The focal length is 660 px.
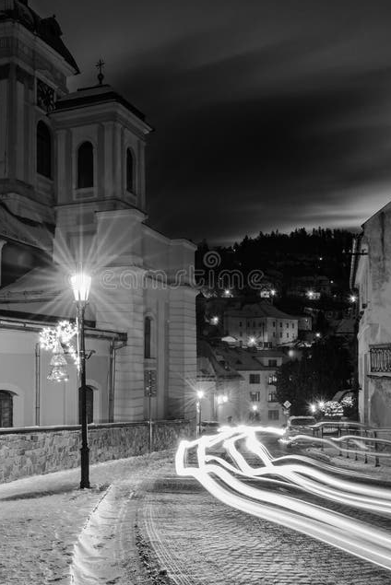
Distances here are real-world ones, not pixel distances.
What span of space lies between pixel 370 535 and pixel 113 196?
28.0m

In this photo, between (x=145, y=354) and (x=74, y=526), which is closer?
(x=74, y=526)

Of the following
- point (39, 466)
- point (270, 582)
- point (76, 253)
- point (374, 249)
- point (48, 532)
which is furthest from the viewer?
point (76, 253)

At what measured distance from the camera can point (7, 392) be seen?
2239cm

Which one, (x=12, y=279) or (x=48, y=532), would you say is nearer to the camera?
(x=48, y=532)

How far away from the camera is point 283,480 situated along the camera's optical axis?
1595 centimetres

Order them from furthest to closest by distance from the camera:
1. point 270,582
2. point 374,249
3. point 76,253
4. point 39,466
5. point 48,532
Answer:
point 76,253 > point 374,249 > point 39,466 > point 48,532 > point 270,582

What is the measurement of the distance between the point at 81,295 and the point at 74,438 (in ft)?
18.3

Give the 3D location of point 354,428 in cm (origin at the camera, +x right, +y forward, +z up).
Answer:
(752, 3186, -645)

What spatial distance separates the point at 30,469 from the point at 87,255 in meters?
16.7

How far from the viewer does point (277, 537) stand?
9603mm

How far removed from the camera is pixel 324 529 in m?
10.0

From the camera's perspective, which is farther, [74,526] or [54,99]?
[54,99]

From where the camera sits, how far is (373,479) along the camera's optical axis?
15.9m

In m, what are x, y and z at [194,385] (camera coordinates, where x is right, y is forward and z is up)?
(-0.09, 36.22, -5.07)

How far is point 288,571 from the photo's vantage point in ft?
25.5

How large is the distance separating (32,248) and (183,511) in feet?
72.5

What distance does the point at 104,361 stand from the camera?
29.3m

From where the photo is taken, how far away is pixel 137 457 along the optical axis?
26089 mm

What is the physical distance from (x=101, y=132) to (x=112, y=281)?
9683 mm

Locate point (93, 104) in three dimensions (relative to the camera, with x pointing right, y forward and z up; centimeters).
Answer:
(-557, 3556, 1028)

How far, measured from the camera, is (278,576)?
7.57 metres

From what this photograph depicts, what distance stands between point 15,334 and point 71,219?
46.8ft
